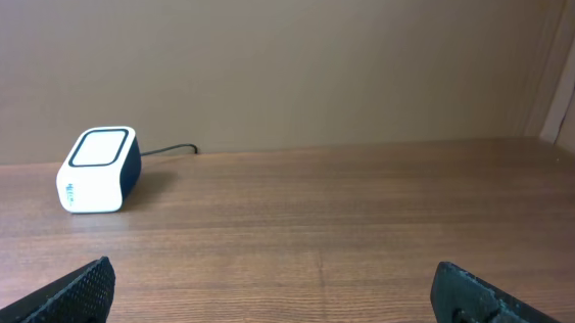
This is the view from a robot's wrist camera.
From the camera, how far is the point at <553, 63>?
Roughly 61.2 cm.
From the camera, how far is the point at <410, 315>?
Roughly 30.4 cm.
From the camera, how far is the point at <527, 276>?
Roughly 34.6 cm.
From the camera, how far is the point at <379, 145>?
Roughly 64.3 cm.
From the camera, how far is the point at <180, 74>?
Roughly 56.6 cm.
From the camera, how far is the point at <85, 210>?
Roughly 45.3 cm.
